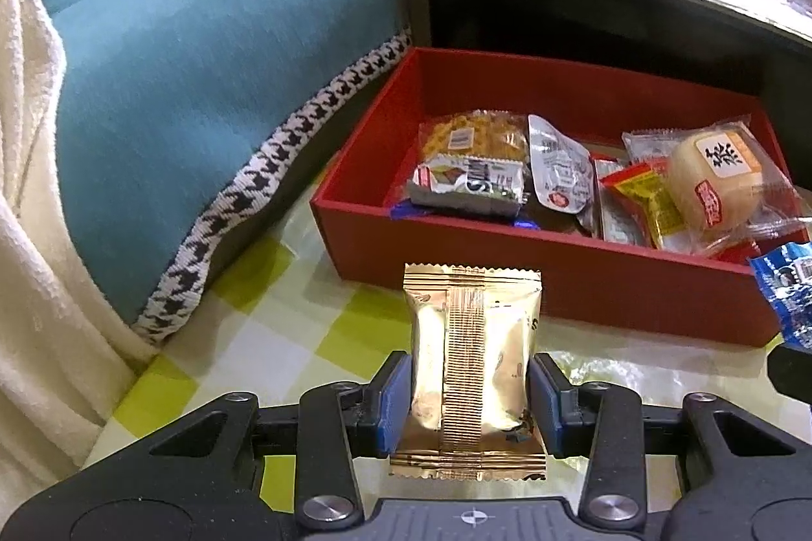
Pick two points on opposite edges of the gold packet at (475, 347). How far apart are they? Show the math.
True size ≈ 7.0 cm
Opposite edges: (467, 480), (480, 268)
Apparent size = sqrt((480 - 467)^2 + (480 - 268)^2) = 212 px
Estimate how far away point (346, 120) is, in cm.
36.3
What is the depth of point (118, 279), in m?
0.21
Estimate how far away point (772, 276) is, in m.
0.16
